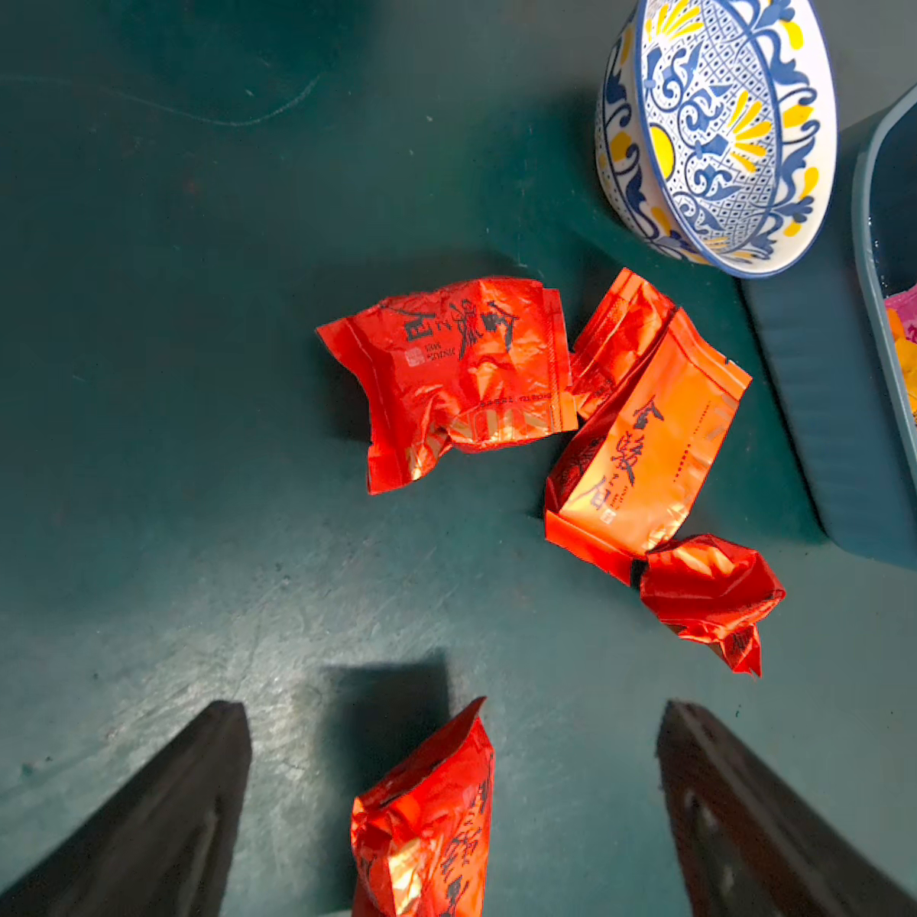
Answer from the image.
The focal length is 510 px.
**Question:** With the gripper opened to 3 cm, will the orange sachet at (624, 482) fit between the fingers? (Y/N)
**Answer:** N

